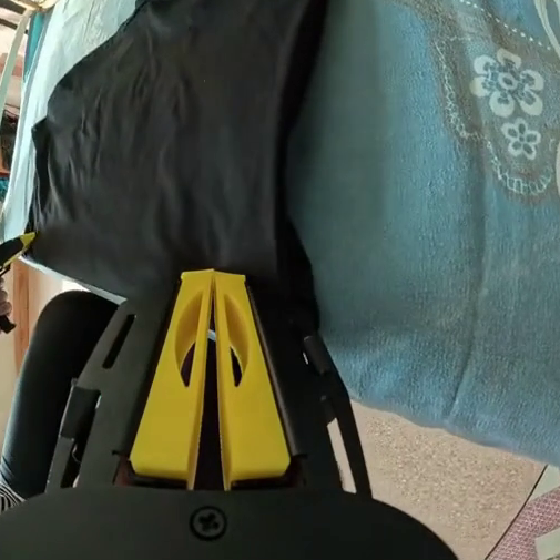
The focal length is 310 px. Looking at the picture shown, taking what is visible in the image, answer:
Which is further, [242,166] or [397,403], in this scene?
[242,166]

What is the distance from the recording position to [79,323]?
450 millimetres

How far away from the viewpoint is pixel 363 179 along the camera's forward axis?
0.190m

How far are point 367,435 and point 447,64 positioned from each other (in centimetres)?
89.2

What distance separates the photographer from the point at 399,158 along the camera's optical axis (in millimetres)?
177

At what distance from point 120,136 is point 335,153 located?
32.8cm

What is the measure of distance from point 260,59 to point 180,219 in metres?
0.159

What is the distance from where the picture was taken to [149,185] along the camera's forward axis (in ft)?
1.023

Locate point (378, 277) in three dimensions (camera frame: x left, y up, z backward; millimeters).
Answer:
(-59, 1, -183)

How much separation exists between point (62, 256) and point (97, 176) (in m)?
0.163

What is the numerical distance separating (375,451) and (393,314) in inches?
32.42

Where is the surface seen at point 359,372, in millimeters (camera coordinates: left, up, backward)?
(-52, -57, -190)

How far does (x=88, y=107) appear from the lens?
0.433 metres

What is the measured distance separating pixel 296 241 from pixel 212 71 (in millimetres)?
193

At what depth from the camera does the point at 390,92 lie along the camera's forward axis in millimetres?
179

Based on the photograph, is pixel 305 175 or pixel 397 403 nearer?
pixel 397 403

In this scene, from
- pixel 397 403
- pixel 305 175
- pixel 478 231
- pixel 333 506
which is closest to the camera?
pixel 333 506

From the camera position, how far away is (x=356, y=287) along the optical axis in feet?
0.625

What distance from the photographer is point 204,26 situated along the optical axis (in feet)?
0.873

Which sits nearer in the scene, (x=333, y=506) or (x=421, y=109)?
(x=333, y=506)

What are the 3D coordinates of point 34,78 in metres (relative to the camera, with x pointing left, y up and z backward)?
(0.880, 0.791, -0.772)

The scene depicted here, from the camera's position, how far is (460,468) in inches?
26.54

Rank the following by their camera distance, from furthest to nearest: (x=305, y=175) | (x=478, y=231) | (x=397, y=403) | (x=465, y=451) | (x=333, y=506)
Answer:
(x=465, y=451) > (x=305, y=175) > (x=397, y=403) > (x=478, y=231) > (x=333, y=506)
